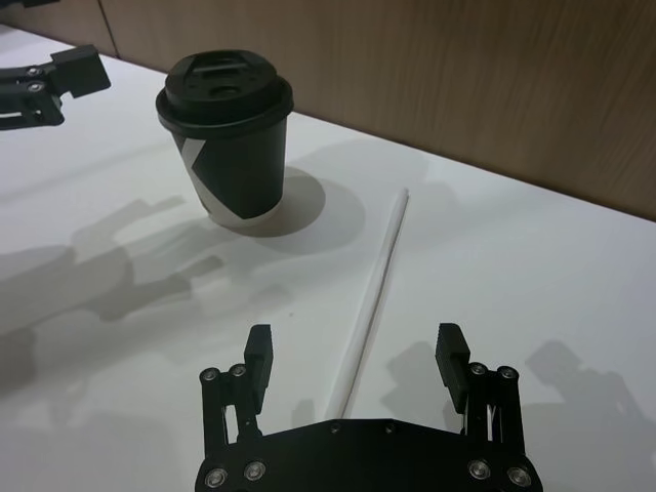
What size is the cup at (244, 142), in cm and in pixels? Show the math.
Real size ≈ 11.8 cm
Opposite edges: (200, 53), (277, 206)
Size in the image = √((277 − 200)² + (206 − 53)²) = 171 px
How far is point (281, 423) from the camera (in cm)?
21.4
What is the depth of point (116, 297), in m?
0.268
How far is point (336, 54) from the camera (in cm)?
38.0
